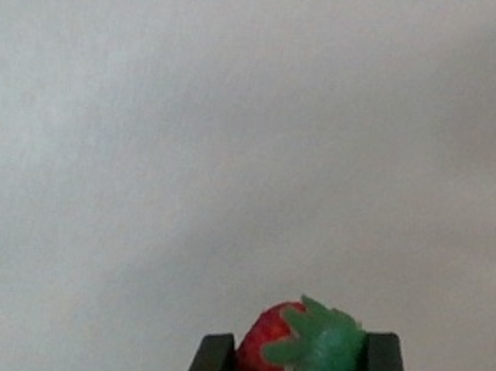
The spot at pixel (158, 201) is zero centimetres above the work surface.
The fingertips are eleven centimetres off the work surface.
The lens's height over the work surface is twenty-four centimetres.
